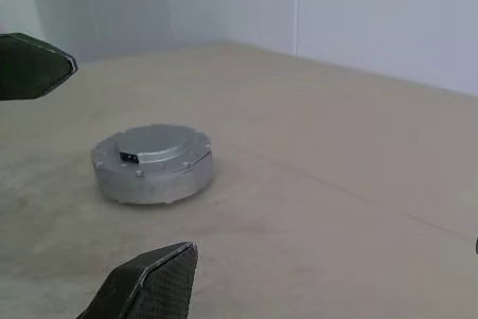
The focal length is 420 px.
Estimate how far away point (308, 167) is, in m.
0.38
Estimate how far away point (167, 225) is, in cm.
29.8
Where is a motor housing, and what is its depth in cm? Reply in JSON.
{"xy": [153, 165], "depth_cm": 30.3}
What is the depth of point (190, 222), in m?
0.30
